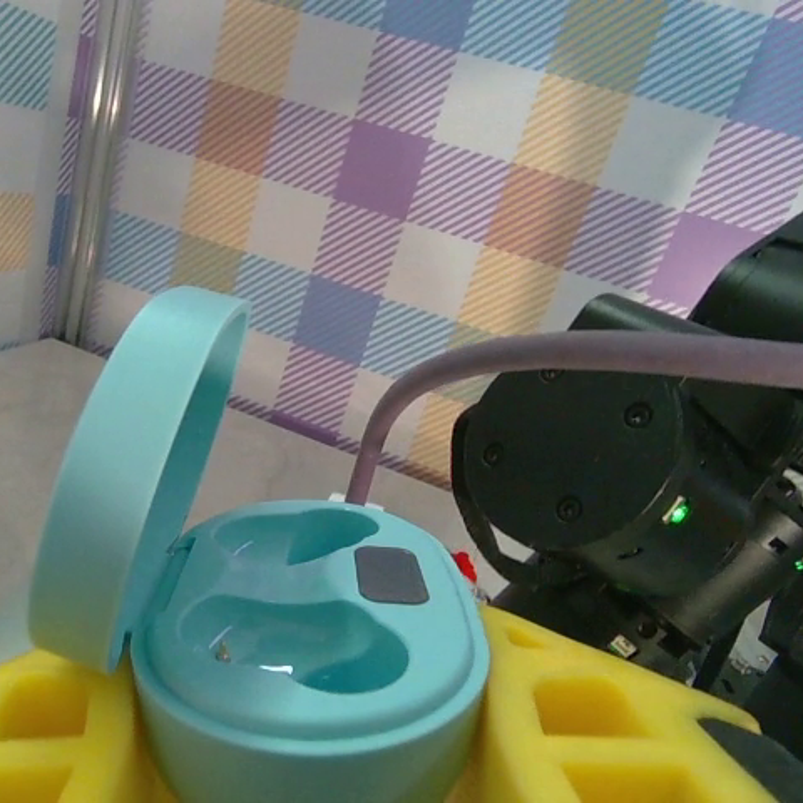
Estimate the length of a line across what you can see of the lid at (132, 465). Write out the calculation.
Real size ≈ 4.1 cm
Edges: (64, 652), (198, 288)
Size in the image = √((198 − 64)² + (652 − 288)²) = 388 px
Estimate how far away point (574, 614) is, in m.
0.216
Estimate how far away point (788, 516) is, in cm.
19.0
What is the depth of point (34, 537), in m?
0.448
